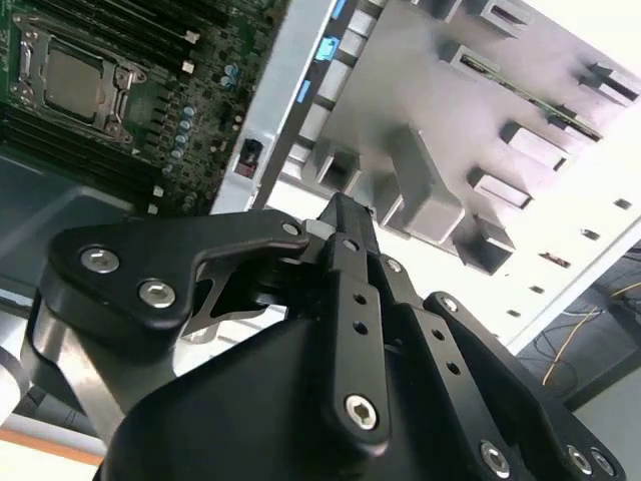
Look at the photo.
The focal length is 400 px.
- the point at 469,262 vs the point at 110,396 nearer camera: point at 110,396
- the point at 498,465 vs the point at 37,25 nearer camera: point at 498,465
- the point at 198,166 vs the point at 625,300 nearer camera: point at 198,166
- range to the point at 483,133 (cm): 34.2
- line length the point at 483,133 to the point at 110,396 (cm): 34.8
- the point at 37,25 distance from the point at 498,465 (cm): 39.1
